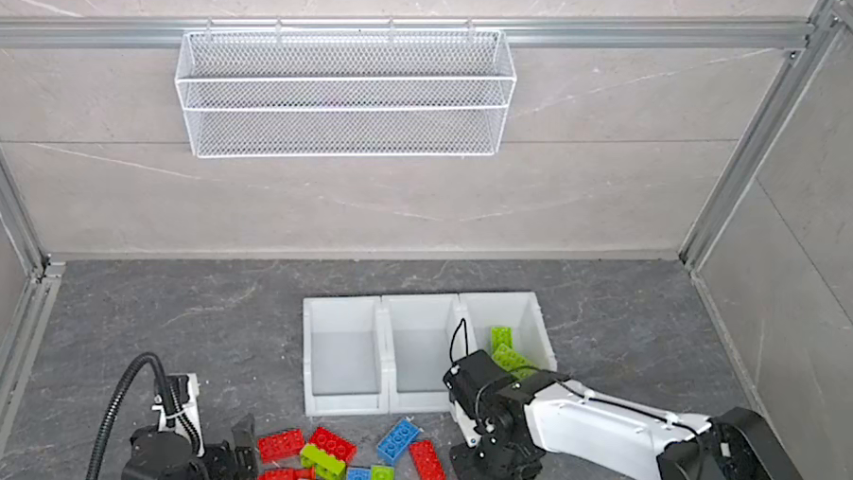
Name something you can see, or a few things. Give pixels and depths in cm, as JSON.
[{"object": "green lego brick", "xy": [383, 479], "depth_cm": 95.9}, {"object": "green lego brick top pile", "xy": [327, 466], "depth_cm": 94.6}]
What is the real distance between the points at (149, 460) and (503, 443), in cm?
36.5
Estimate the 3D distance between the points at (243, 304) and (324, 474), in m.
0.350
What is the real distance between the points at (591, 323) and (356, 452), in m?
0.466
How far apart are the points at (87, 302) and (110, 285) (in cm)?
5.1
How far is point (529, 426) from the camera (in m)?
0.693
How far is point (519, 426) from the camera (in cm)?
70.6
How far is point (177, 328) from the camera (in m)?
1.135
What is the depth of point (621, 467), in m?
0.601
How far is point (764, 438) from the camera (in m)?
0.525
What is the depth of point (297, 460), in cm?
97.1
